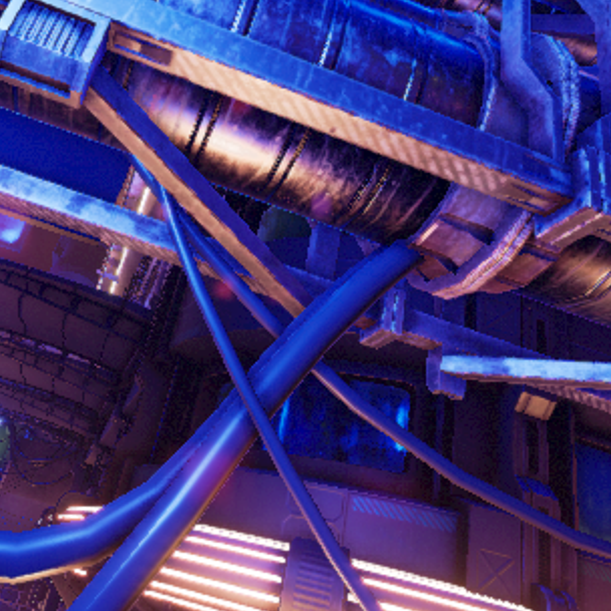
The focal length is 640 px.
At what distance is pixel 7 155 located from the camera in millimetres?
4407

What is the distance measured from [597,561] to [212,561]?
4035 mm

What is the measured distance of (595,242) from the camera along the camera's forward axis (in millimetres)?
3853

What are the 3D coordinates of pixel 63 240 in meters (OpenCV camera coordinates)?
(-27.08, -7.42, 68.65)

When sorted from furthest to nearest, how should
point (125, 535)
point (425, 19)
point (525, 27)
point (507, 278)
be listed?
1. point (425, 19)
2. point (507, 278)
3. point (525, 27)
4. point (125, 535)

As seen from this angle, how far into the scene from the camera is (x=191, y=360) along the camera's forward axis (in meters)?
9.61

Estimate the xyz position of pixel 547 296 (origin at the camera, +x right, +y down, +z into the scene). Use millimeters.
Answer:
(1493, -97, 4286)

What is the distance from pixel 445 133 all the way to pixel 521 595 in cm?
522

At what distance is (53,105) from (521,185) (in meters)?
2.42

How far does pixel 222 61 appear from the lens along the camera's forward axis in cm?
259

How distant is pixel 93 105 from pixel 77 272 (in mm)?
66022

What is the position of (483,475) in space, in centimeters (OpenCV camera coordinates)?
(186, 175, 758)

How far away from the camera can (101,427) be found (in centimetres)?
1856

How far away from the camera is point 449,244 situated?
12.5ft

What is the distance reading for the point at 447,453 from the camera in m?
7.70

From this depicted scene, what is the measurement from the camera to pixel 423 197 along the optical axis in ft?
11.9

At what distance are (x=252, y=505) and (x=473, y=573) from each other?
7.25 ft

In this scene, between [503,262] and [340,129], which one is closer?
[340,129]

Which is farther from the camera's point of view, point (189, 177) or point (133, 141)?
point (189, 177)

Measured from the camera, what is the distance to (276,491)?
717cm

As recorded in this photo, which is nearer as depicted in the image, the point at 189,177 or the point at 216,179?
the point at 189,177

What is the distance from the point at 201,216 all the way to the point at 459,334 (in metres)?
2.41

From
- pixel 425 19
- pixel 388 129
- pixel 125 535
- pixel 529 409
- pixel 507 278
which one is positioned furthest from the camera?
pixel 529 409
